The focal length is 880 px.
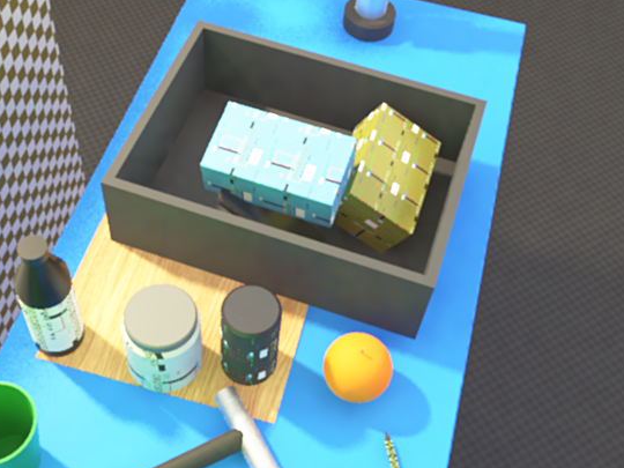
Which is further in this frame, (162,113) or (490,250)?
(490,250)

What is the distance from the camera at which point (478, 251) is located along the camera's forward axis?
1155 mm

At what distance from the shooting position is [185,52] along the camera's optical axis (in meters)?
1.15

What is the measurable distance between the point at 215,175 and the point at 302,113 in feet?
0.84

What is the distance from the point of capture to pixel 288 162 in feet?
3.38

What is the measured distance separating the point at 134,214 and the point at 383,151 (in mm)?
317

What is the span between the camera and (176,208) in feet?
3.31

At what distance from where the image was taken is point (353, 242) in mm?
1141

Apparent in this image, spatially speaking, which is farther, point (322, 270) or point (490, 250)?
point (490, 250)

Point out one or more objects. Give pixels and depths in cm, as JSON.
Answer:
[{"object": "jar", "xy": [162, 338], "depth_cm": 92.3}, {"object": "box", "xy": [279, 163], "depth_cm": 102.9}]

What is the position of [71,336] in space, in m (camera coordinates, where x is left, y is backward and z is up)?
(0.273, -0.995, -0.117)

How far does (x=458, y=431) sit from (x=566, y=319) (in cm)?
39.6

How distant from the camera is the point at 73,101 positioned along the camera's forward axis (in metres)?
2.31

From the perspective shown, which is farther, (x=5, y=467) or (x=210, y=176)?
(x=210, y=176)

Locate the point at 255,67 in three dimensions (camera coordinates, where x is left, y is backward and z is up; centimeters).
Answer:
(7.7, -120.6, 22.8)

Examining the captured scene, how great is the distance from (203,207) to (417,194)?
277 mm

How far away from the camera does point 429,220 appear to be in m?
1.17

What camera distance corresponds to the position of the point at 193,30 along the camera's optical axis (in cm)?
117.3
